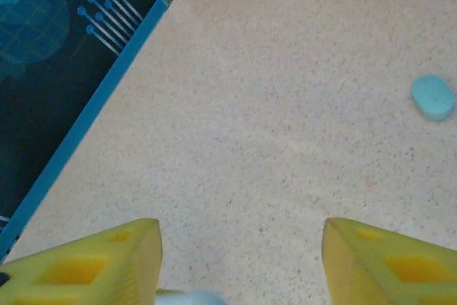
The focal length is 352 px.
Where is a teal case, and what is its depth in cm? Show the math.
Position in the image: (432, 99)
Edge pixels: (423, 75), (444, 118)
Size in pixels = sqrt((444 - 423)**2 + (118 - 75)**2) = 48 px
Physical size ~ 6.2 cm
Depth = focal length * physical size / size in pixels = 352 * 6.2 / 48 = 45.5 cm
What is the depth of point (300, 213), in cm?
46.0
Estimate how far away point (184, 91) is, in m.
0.676
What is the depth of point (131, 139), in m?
0.672
